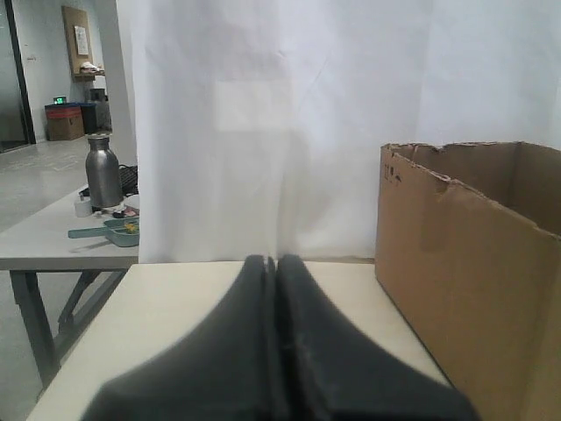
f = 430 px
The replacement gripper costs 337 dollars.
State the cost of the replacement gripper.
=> 337 dollars
the depth at the point at column 556, row 222? No need to be exact.
=> around 0.53 metres
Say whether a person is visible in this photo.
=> No, nobody is visible in the photo.
From the camera, how far is the metal bottle @ column 103, row 171? No need to be exact.
=> around 1.08 metres
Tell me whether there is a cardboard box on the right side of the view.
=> Yes, a brown cardboard box stands on the right.
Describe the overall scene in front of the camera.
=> A pale tabletop stretches out ahead with a white sheet hanging behind it and an open brown cardboard box on the right. Dark gripper fingers reach in from the bottom edge. On the left, another table holds a metal bottle and a green handled item, with more things against a wall in the background.
